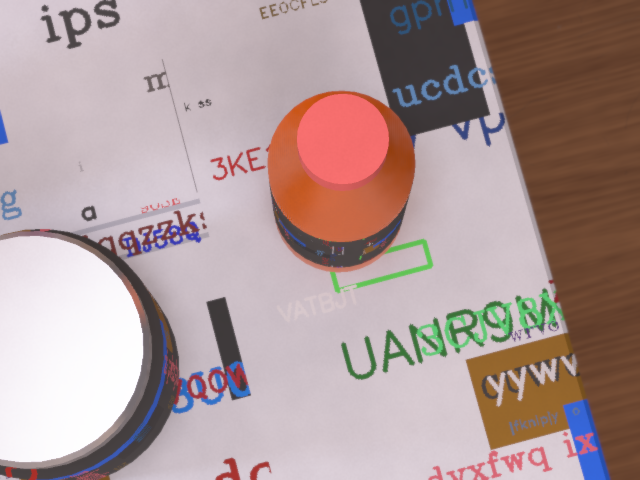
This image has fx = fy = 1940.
Along the optical axis, the spot at [331, 264] lies beyond the bottle at [340, 179] by 114 mm.
The spot at [372, 358] appears at a camera distance of 764 mm.
The spot at [331, 264] and the bottle at [340, 179] are 118 mm apart.
